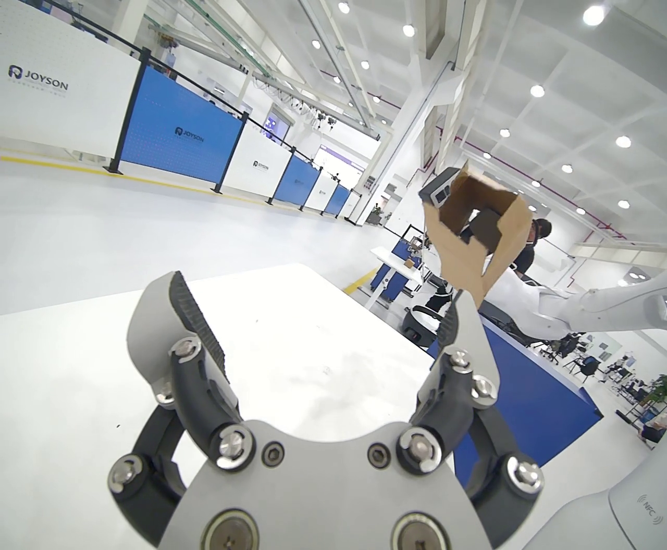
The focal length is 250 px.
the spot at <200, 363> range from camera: 8 centimetres
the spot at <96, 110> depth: 199 centimetres
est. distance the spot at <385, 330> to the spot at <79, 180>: 271 centimetres
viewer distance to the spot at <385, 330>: 78 centimetres
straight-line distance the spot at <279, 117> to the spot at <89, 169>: 497 centimetres
